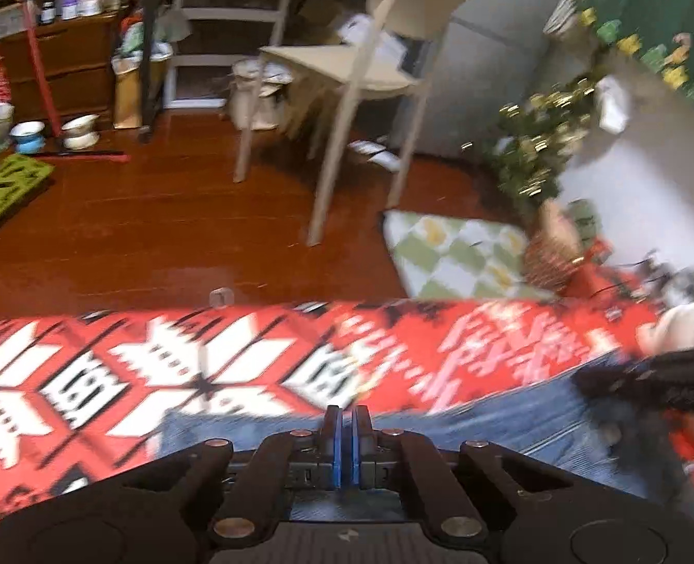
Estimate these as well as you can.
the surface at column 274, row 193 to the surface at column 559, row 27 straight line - 1177 millimeters
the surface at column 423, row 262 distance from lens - 1075 millimeters
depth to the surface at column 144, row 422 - 153 millimeters
